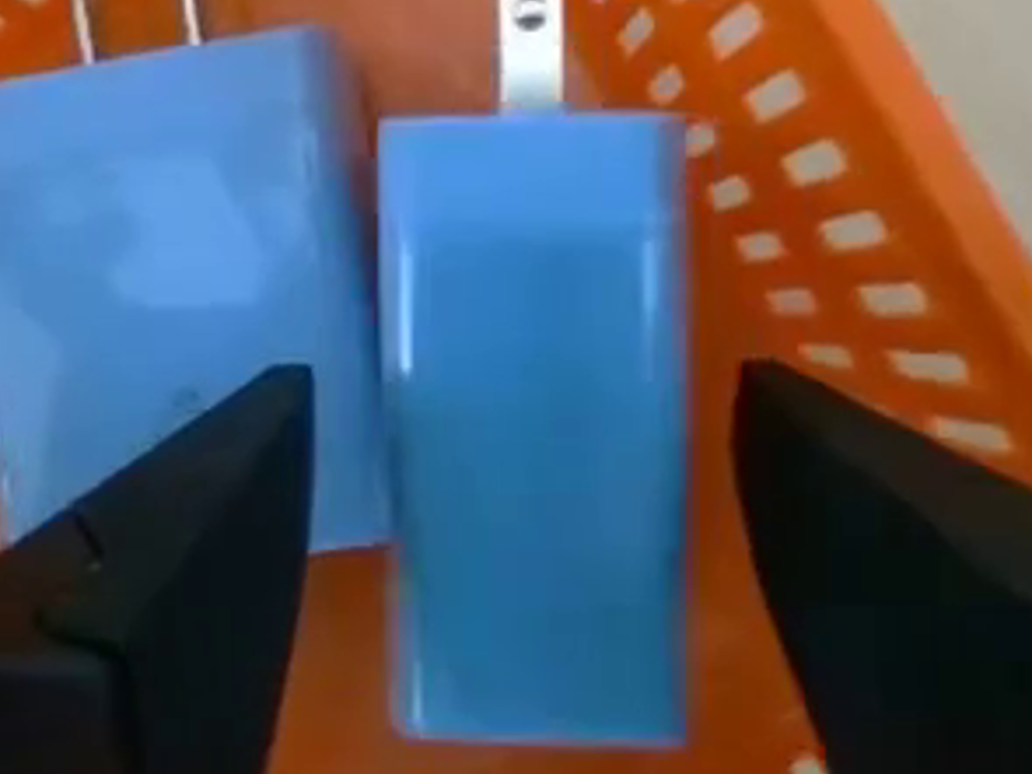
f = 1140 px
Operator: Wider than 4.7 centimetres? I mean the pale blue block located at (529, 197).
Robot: No
